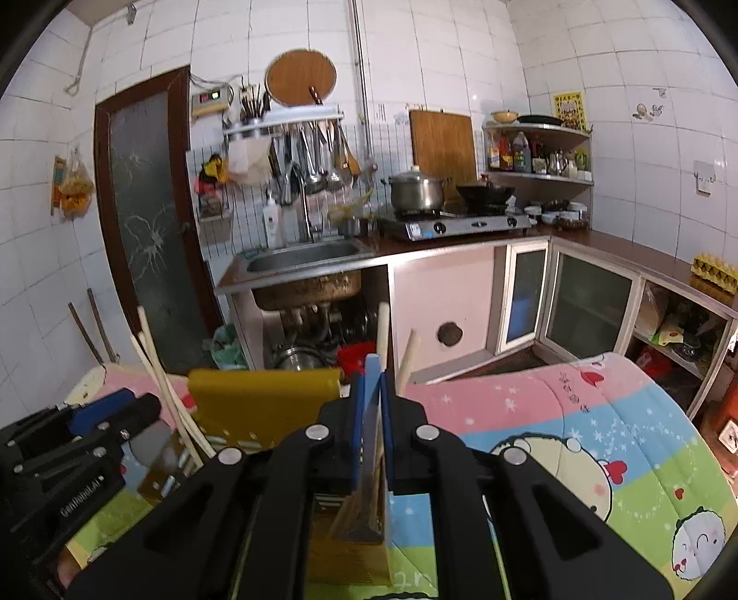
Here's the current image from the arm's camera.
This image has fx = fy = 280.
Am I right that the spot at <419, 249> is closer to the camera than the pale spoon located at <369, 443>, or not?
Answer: No.
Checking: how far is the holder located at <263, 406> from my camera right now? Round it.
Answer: Around 15 cm.
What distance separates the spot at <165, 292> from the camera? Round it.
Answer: Around 130 cm.
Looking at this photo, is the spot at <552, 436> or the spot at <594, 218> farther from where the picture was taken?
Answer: The spot at <594, 218>.
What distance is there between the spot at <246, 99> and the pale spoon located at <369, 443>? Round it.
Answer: Around 151 cm.
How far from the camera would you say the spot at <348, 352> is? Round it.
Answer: Around 130 cm.
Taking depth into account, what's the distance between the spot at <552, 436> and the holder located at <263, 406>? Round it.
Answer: Around 29 cm.
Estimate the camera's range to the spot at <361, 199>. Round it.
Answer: Around 140 cm.
